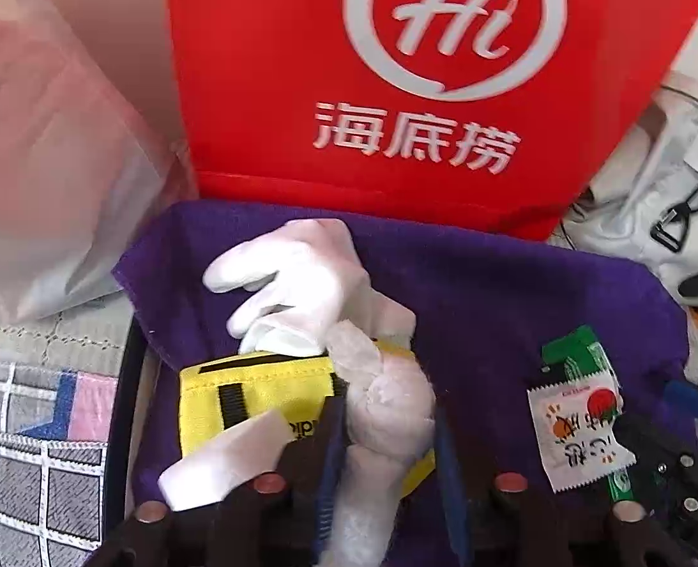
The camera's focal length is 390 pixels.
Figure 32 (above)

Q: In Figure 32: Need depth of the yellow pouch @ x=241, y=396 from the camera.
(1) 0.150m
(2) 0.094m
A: 1
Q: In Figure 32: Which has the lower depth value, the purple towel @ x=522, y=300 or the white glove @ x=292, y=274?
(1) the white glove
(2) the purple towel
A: 1
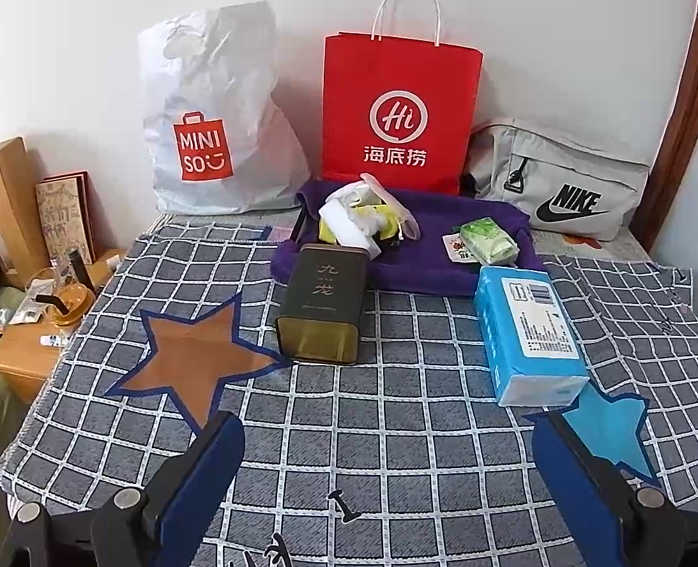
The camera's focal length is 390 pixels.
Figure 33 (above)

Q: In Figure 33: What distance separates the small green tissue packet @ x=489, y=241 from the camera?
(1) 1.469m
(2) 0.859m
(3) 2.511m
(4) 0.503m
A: 4
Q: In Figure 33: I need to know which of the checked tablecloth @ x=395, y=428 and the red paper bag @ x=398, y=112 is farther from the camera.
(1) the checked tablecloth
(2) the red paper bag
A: 2
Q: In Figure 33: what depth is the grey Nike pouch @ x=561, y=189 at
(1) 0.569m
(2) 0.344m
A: 1
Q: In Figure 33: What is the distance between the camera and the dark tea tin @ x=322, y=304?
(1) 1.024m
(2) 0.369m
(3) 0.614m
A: 2
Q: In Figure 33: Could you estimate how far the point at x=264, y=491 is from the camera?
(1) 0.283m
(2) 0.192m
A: 1
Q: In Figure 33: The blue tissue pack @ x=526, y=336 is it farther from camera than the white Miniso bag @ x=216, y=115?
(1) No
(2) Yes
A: 1
